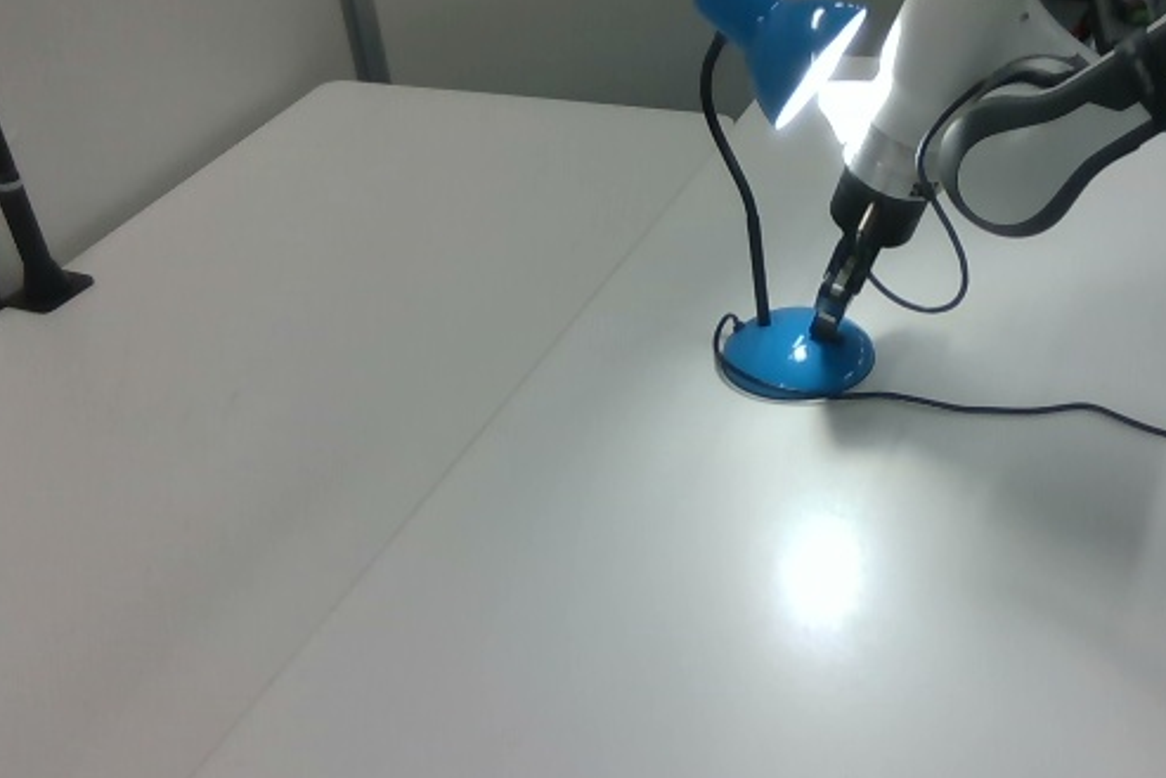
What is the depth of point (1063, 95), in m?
0.95
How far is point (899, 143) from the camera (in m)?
1.09
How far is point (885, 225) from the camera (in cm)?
114.8
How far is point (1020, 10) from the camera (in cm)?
101.9
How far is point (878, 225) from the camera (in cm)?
114.8
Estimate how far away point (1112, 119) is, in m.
0.94
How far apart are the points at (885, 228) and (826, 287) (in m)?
0.07
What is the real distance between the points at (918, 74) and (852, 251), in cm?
16.9
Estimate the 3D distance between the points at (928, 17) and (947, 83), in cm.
5.0
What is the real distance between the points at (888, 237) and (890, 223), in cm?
1.5
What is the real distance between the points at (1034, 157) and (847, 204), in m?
0.22
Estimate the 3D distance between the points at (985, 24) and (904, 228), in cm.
18.9
